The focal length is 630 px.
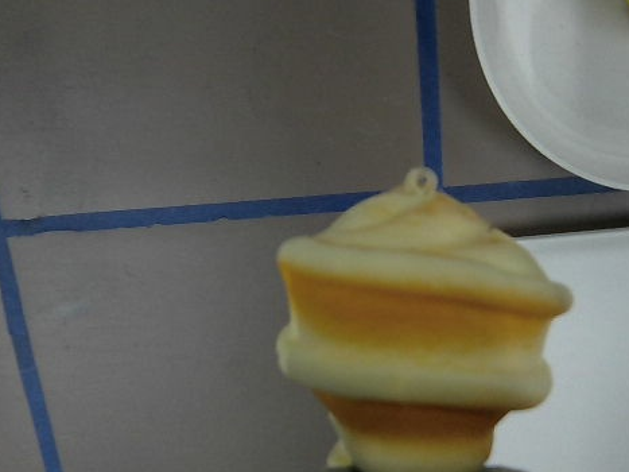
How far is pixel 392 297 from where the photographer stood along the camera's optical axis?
114 millimetres

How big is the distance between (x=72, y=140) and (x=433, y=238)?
0.869 feet

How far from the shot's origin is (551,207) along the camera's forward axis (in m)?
0.34

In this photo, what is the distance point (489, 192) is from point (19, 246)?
0.26 metres

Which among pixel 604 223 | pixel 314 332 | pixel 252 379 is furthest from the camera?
pixel 252 379

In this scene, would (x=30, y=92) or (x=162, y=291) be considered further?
(x=162, y=291)

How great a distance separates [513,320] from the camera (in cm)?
11.8

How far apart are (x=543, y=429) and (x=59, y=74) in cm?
33.9

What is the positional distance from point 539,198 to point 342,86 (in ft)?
0.41

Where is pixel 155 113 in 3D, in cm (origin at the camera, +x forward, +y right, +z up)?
(32.9, -8.2, 6.3)

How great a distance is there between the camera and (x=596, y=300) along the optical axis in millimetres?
352

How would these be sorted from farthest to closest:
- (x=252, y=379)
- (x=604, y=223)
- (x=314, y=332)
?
1. (x=252, y=379)
2. (x=604, y=223)
3. (x=314, y=332)

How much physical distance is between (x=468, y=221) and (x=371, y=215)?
2.0 cm

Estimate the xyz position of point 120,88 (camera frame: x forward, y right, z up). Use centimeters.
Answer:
(32.6, -9.9, 7.5)

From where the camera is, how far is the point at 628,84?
1.017ft

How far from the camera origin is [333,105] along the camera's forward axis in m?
0.32

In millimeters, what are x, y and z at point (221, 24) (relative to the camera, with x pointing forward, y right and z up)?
(314, -46, 105)

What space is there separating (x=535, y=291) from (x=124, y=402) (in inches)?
12.47

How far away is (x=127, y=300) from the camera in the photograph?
36.2 cm

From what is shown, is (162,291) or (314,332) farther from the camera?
(162,291)

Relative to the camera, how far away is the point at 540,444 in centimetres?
38.2

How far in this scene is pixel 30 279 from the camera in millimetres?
360
